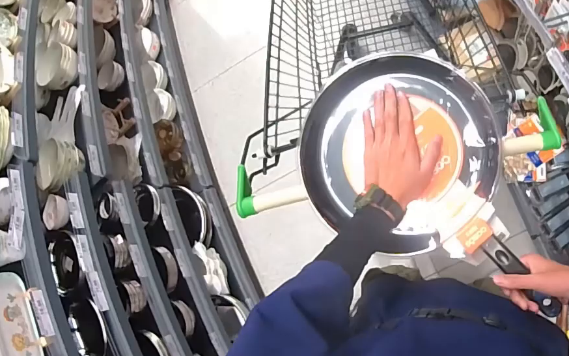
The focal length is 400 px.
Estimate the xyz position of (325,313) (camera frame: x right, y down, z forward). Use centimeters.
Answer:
(4.3, 15.3, 43.9)

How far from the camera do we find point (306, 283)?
0.449 metres

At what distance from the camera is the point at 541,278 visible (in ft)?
1.371

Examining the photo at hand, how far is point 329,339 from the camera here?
16.36 inches

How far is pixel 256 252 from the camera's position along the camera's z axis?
1.749 m

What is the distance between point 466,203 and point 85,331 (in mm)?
1007

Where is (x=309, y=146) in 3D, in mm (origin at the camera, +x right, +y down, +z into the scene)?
(36, -45, 593)

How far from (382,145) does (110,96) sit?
4.736 ft

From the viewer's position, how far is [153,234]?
4.575ft

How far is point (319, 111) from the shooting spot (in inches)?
23.55

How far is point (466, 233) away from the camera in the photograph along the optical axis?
0.500m

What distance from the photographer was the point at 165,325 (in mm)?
1117

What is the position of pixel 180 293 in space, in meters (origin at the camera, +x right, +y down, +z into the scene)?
(-0.381, 0.377, 1.340)

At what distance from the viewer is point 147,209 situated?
1.420 m
